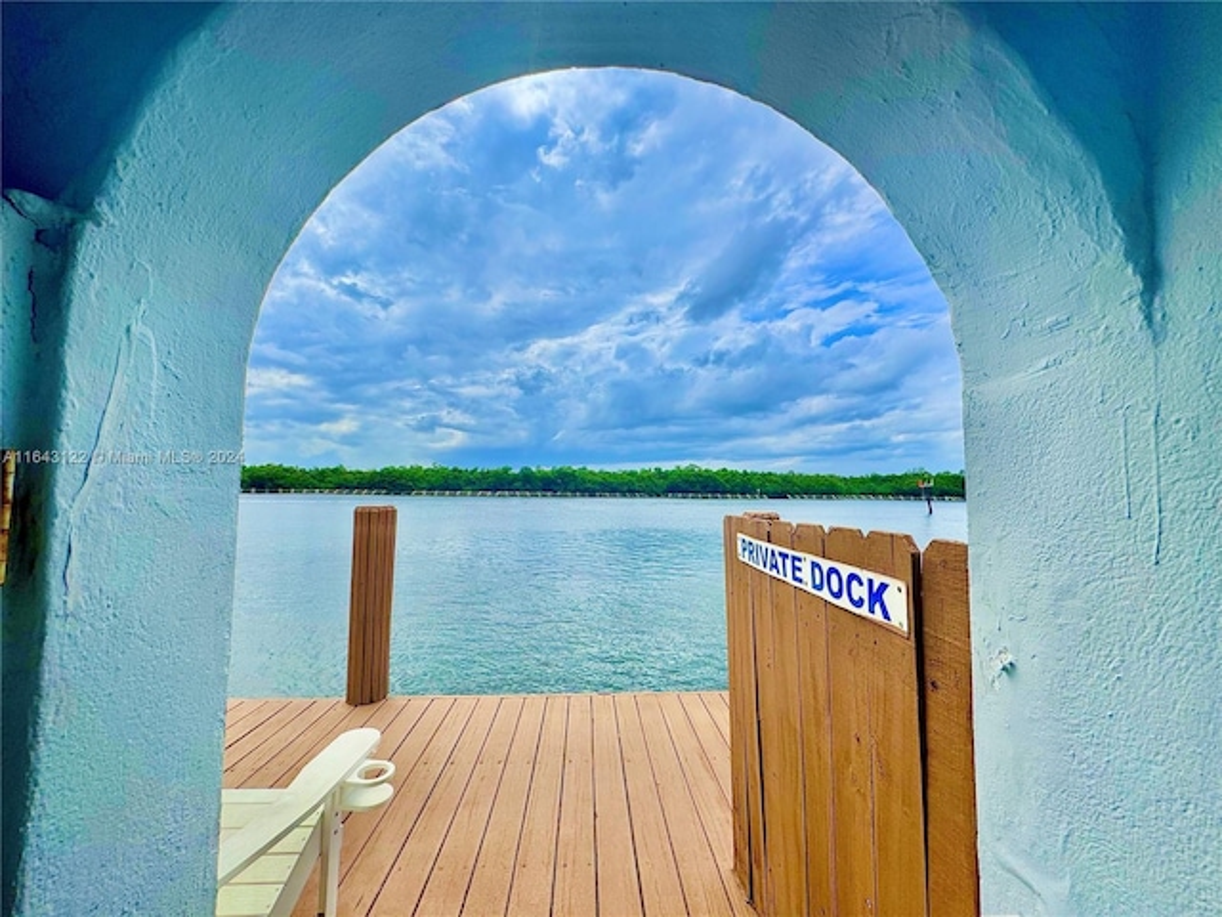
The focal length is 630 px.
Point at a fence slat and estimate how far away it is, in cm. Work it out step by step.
Location: (755, 732)
Opposite edges: (758, 518), (758, 904)
Size in pixels = 904 - 518 = 386 px
Real size ≈ 131.3 cm
Distance from the camera = focal length * real size / size in pixels = 630 * 131.3 / 386 = 214.3 cm
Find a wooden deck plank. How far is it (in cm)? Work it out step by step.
Location: (398, 749)
Opposite edges: (312, 912), (422, 698)
Size in pixels = sqrt((422 - 312)^2 + (912 - 698)^2) = 241 px
Real size ≈ 125.1 cm
Distance from the camera = focal length * real size / size in pixels = 630 * 125.1 / 241 = 327.0 cm
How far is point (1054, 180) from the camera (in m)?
1.315
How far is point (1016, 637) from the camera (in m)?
1.370
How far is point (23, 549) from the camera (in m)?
1.264
